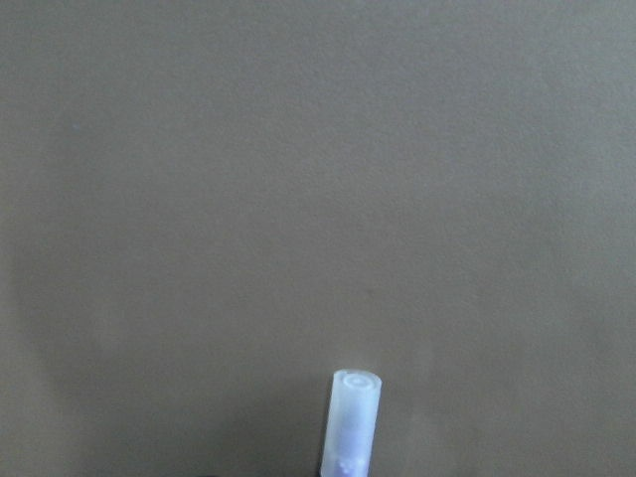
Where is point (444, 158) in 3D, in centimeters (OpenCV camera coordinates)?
(4.0, -2.5, 14.6)

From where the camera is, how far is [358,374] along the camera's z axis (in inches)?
6.06

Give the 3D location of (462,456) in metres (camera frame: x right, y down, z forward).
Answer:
(0.050, 0.077, 0.161)

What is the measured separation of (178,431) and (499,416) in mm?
111

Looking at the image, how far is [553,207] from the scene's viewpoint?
5.87 inches

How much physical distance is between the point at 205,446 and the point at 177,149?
10.1 cm

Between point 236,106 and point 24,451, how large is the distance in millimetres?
138

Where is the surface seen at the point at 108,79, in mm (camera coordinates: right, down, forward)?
(-64, -48, 140)

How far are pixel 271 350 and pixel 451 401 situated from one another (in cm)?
6.4

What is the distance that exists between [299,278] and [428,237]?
0.044 meters

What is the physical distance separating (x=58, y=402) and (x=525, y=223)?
167 millimetres

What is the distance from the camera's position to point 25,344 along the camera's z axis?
0.152m

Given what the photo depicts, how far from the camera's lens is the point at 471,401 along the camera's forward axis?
0.158 metres

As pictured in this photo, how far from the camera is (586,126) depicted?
14.6 cm

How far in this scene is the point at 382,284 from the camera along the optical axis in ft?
0.497

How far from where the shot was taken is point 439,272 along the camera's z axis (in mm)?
151

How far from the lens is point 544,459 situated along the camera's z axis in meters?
0.162

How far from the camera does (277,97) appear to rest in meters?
0.142
